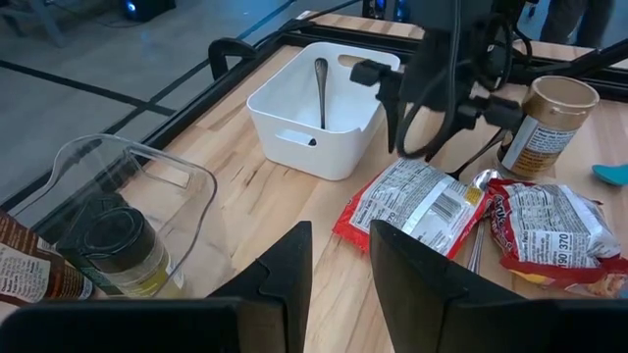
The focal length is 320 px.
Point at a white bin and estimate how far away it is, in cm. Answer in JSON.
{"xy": [282, 104], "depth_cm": 43.9}
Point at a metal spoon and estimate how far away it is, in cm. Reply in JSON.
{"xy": [489, 175], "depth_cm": 35.7}
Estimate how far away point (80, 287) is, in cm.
28.5
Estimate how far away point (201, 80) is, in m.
2.322
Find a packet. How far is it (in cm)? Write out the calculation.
Pixel: (413, 197)
Edge pixels: (361, 190), (462, 240)
Span in the image = sqrt((462 - 361)**2 + (240 - 190)**2) = 113 px
Real span ~ 10.5 cm
Distance = focal length * real span / span in the image = 320 * 10.5 / 113 = 29.7 cm
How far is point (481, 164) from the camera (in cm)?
40.4
